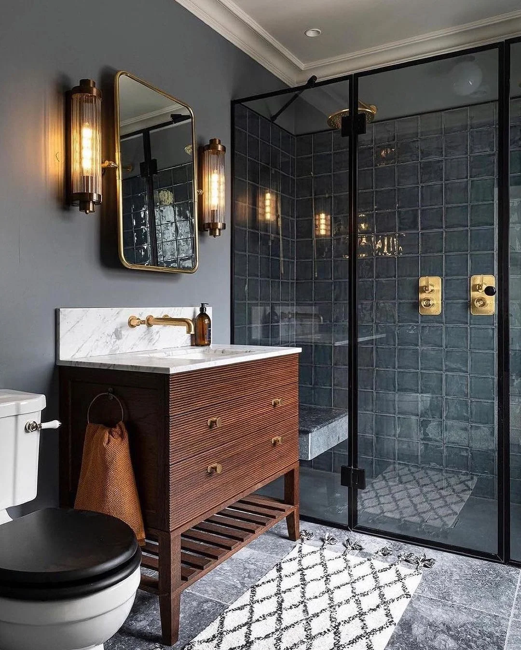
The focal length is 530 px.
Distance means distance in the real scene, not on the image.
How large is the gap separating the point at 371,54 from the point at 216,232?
1.49m

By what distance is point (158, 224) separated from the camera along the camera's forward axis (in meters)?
2.36

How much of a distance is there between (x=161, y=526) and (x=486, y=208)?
1.84 m

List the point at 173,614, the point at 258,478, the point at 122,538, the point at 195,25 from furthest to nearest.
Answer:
the point at 195,25
the point at 258,478
the point at 173,614
the point at 122,538

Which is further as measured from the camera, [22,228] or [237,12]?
[237,12]

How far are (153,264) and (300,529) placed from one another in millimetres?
1440

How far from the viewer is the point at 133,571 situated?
52.0 inches

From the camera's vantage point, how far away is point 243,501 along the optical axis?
258 cm

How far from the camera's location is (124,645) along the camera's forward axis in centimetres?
167

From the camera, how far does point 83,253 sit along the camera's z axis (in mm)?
2070

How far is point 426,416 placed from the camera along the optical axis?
243 cm

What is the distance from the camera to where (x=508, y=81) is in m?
2.26

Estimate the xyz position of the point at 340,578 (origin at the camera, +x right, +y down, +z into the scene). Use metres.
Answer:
(0.31, 1.00, 2.10)

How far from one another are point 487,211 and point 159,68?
1597 mm

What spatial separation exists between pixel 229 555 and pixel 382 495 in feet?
2.86

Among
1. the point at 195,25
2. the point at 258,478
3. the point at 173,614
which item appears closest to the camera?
the point at 173,614

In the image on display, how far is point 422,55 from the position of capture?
303cm

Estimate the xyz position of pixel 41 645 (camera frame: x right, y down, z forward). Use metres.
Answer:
(-0.50, 0.73, 1.21)

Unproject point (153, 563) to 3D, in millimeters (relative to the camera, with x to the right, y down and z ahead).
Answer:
(-388, 865, 1934)

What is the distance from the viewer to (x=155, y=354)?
7.50 feet

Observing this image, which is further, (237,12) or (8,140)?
(237,12)

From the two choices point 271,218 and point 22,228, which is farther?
point 271,218

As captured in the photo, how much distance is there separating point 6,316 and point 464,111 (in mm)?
2045
